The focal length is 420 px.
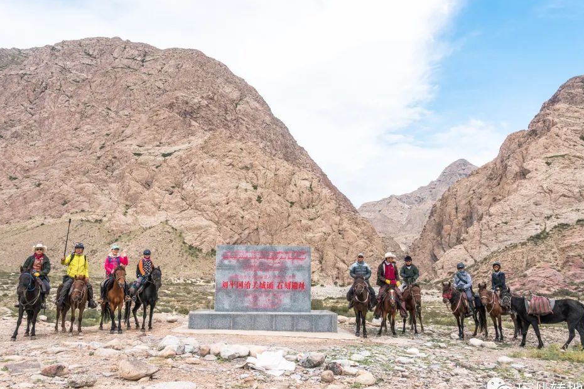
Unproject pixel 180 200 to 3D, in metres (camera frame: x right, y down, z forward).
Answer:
(-18.35, 0.99, 68.58)

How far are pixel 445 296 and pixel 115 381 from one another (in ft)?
39.2

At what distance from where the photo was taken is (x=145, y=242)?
61.4m

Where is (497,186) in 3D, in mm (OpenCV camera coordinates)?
(32167, -1221, 66345)

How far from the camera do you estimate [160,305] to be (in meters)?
24.4

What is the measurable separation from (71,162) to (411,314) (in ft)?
249

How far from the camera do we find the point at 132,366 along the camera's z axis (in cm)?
764

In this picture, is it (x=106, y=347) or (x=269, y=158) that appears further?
(x=269, y=158)

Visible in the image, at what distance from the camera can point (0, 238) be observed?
62967mm

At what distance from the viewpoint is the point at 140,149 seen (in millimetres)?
76024

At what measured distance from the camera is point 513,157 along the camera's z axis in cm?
6545

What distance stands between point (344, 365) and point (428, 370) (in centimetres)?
198

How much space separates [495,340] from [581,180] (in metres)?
50.1

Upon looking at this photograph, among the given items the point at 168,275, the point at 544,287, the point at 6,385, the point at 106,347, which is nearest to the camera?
the point at 6,385

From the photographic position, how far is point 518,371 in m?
9.64

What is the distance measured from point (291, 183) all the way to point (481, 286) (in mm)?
63191

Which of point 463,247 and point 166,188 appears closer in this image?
point 463,247

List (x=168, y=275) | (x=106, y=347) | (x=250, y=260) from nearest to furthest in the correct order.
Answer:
(x=106, y=347), (x=250, y=260), (x=168, y=275)

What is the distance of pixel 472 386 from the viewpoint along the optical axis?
8.32 meters

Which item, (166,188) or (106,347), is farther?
(166,188)

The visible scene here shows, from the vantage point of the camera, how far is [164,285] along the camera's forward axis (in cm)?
4644

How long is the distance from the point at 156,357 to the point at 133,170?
6683cm

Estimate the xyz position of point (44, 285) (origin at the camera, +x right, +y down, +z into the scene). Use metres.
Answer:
(-7.33, 2.70, 12.25)
